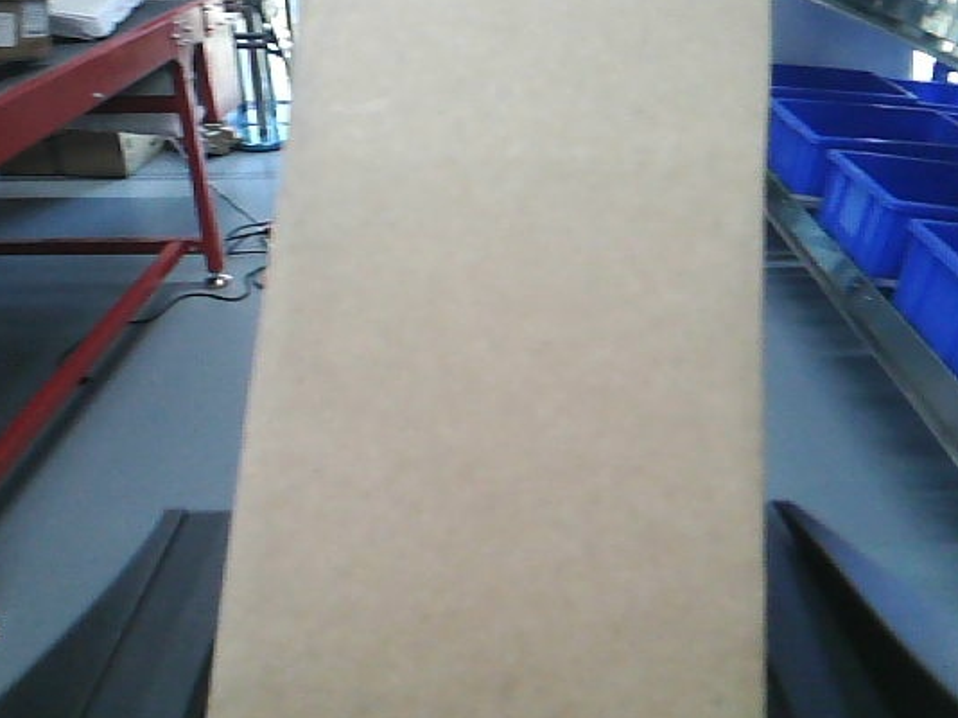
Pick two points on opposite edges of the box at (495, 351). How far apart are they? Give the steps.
Real size ≈ 4.6 cm
Edges: (255, 350), (761, 353)
Apparent size = √((761 − 255)² + (353 − 350)²) = 506 px
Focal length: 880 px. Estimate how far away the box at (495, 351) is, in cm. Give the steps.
Distance from the camera = focal length × real size / apparent size = 880 × 4.6 / 506 = 8.0 cm
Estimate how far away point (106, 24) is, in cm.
209.8
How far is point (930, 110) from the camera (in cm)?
227.7
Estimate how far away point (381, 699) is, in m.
0.07
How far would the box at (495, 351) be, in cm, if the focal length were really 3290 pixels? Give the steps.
Distance from the camera = focal length × real size / apparent size = 3290 × 4.6 / 506 = 29.9 cm
